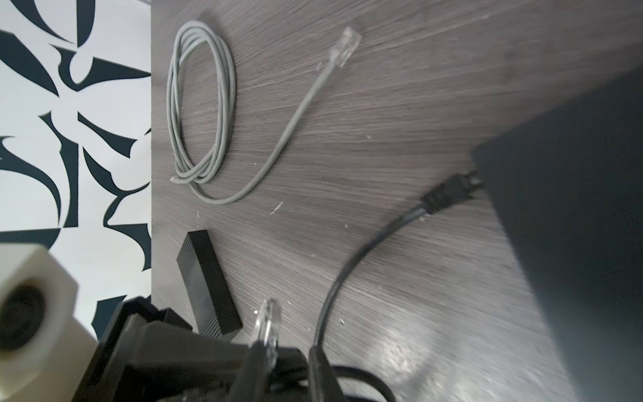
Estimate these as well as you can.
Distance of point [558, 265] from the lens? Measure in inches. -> 4.4 in
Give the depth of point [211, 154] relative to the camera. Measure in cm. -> 31.8 cm
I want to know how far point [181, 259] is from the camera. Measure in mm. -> 354 mm
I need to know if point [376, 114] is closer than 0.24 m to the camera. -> yes
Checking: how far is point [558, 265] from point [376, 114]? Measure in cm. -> 12.1 cm
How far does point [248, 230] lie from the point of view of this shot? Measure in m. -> 0.289 m
